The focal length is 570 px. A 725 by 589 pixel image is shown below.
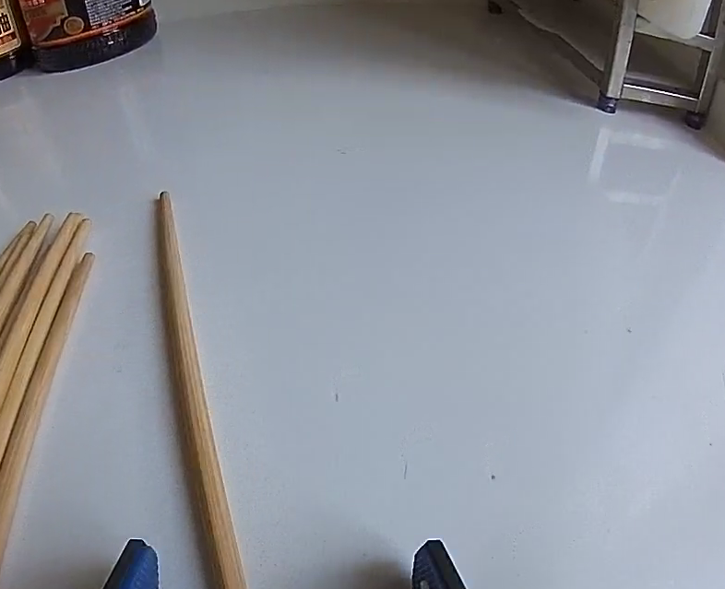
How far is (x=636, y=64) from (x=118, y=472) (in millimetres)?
365

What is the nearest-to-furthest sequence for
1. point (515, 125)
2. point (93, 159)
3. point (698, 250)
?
point (698, 250) → point (93, 159) → point (515, 125)

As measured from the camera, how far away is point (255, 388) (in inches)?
6.15

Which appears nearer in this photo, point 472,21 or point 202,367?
point 202,367

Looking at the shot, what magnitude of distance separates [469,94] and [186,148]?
0.16m

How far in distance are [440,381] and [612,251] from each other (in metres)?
0.10

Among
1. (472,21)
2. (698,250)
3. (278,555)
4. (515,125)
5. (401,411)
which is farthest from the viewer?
(472,21)

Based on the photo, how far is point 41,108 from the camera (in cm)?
31.9

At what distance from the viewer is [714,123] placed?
308mm

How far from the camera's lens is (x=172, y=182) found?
0.774 feet

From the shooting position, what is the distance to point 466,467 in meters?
0.14

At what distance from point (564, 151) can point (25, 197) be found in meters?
0.26

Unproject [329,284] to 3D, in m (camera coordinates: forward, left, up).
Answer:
(0.188, 0.011, 0.003)

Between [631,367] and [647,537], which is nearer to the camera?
[647,537]

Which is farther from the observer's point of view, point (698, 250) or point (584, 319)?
point (698, 250)

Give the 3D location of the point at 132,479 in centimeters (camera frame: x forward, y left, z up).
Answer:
(13.3, 6.0, -4.7)

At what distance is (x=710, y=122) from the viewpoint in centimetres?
31.1

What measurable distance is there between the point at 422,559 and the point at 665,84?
33.6 cm

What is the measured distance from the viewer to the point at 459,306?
0.600 feet

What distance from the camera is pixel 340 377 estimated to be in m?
0.16

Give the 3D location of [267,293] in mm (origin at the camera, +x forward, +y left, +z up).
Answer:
(184, 31, 1)

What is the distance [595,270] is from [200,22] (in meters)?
0.38

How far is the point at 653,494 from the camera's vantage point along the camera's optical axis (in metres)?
0.14
